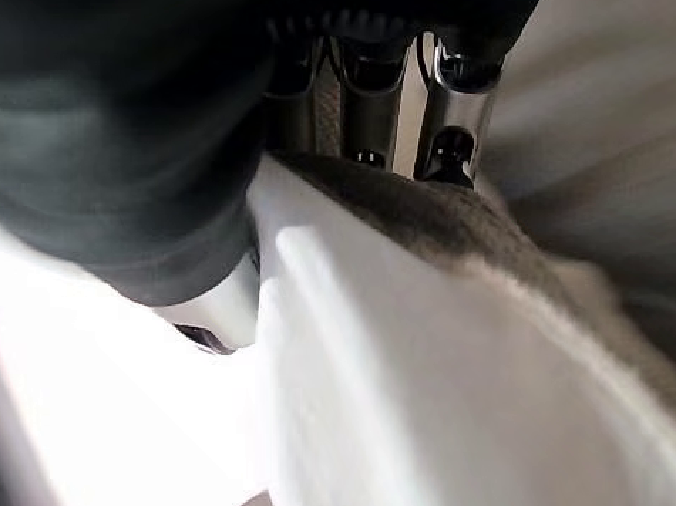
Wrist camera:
the surface at (641, 7) / the surface at (665, 414) distance = 15.5 centimetres
camera distance difference the surface at (641, 7) vs the surface at (510, 33) = 10.2 centimetres
the surface at (665, 414) distance from lens = 12.2 centimetres
the surface at (64, 225) vs the surface at (547, 408) closest = The surface at (64, 225)
the surface at (504, 486) observed depth = 9.7 centimetres
measured depth of the surface at (460, 171) = 11.6 centimetres
the surface at (64, 225) / the surface at (510, 33) distance = 8.5 centimetres
